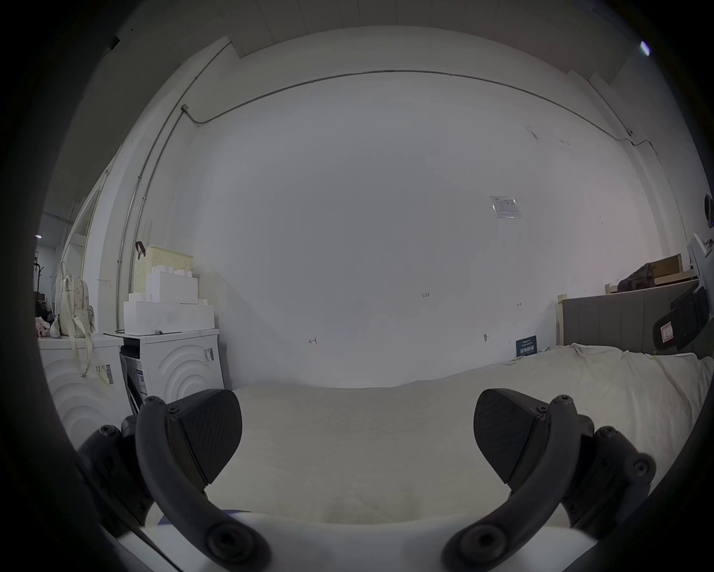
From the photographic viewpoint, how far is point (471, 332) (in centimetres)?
105.5

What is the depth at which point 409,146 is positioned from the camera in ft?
3.981

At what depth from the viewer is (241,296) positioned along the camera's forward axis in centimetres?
122.4

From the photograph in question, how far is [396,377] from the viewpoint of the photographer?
1.068 meters

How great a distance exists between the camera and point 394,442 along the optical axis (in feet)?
1.631

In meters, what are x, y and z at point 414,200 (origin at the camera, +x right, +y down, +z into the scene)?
(0.341, -0.515, 1.172)

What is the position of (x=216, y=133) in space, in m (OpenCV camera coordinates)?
(-1.428, -1.555, 1.447)

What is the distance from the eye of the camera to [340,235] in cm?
119.4

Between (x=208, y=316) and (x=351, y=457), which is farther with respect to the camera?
(x=208, y=316)

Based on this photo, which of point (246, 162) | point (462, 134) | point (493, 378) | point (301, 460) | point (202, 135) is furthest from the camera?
point (202, 135)

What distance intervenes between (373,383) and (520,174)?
177.7cm

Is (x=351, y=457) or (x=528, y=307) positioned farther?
(x=528, y=307)

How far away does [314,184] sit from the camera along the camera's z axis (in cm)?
125.0

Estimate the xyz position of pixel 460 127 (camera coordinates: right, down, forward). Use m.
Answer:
(0.793, -1.226, 1.195)

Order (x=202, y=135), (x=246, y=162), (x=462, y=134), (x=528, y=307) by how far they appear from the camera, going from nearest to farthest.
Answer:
(x=528, y=307)
(x=462, y=134)
(x=246, y=162)
(x=202, y=135)

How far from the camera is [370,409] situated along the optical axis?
0.754 m

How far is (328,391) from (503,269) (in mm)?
1215

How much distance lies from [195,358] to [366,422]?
3.002 feet

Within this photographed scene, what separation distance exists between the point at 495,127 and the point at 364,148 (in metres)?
1.170

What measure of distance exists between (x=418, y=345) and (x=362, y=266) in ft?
1.748

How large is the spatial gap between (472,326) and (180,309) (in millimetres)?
1598

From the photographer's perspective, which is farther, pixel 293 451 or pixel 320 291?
pixel 320 291

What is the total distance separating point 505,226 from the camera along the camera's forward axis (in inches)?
43.15
